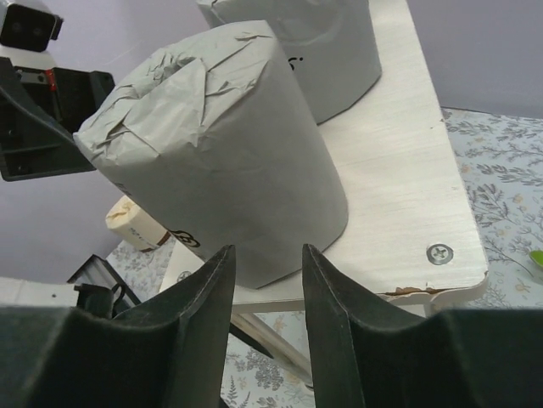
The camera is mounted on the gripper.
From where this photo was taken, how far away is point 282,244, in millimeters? 168 mm
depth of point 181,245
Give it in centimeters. 25.0 cm
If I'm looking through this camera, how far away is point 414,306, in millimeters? 170 mm
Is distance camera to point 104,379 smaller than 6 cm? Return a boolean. true
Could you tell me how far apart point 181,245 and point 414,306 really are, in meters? 0.163 m
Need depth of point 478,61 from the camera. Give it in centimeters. 60.1 cm
